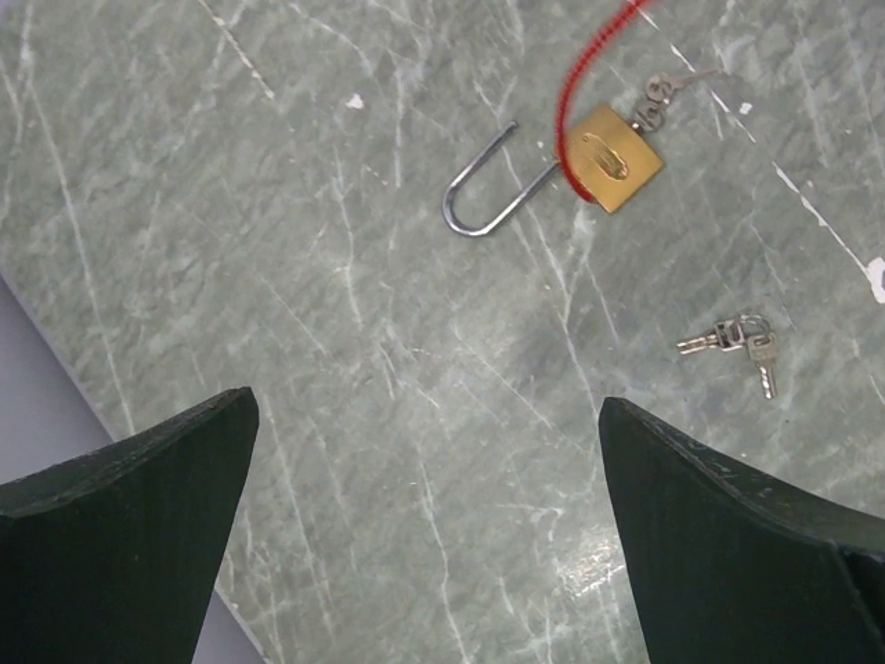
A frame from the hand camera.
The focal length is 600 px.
which direction does the lock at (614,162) need to be dragged to reach the small silver key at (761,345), right or left? -> Right
Considering only width, is the lock too wide to pass between fingers opened to 0.04 metres? -> Yes
in the picture, is the small silver key down or up relative to the lock? -> Down
